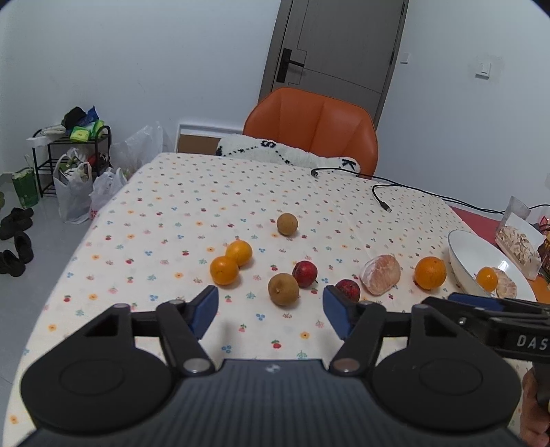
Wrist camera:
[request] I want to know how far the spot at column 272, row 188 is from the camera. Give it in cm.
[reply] Approximately 41.1 centimetres.
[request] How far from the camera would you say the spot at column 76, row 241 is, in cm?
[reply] 117.4 centimetres from the camera.
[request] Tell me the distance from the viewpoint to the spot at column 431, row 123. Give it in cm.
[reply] Looks like 114.8 centimetres.
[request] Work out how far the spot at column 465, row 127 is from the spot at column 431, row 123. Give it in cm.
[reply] Around 26.1 centimetres, point to point.
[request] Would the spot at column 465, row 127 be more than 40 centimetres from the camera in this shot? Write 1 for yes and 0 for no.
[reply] 1
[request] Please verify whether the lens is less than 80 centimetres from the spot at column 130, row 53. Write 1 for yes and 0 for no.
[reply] 0
